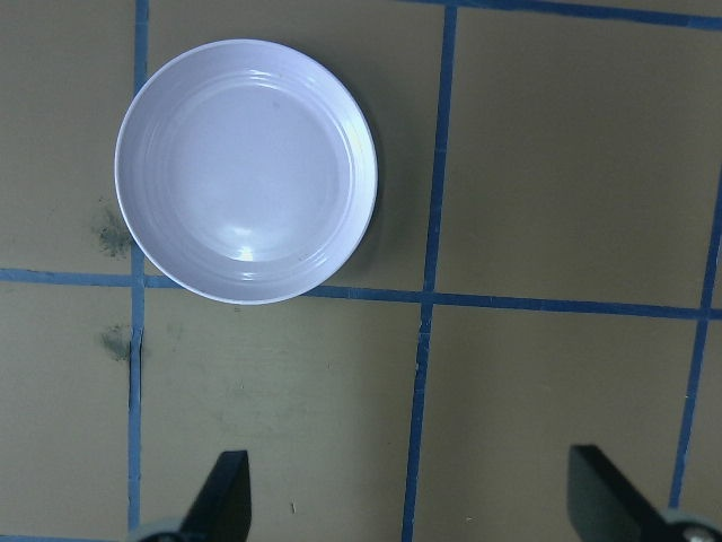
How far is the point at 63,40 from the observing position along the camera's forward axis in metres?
0.41

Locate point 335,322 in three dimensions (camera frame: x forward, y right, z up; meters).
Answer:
(0.442, -0.027, -0.046)

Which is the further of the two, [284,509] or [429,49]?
[284,509]

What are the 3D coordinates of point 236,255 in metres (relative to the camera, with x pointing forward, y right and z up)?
(0.430, -0.108, 0.010)

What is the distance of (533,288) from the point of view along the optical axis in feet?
1.46

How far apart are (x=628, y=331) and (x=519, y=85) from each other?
0.753 ft

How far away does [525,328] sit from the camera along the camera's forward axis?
1.470 ft

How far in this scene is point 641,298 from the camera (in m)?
0.45

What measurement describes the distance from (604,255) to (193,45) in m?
0.38

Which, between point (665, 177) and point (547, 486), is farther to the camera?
point (547, 486)

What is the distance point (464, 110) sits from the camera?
0.42 m

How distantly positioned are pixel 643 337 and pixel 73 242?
488 mm

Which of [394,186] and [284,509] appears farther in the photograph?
[284,509]

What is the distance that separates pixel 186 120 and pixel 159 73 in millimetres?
38

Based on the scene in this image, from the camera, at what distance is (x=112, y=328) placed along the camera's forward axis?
43.6cm

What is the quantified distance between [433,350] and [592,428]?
0.16 m

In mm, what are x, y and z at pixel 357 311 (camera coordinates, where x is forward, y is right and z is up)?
(441, -9, -37)

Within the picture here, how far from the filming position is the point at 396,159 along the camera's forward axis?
16.81 inches

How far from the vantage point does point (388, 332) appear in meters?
0.45

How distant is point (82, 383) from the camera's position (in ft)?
1.45

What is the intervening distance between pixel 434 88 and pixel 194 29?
195 mm
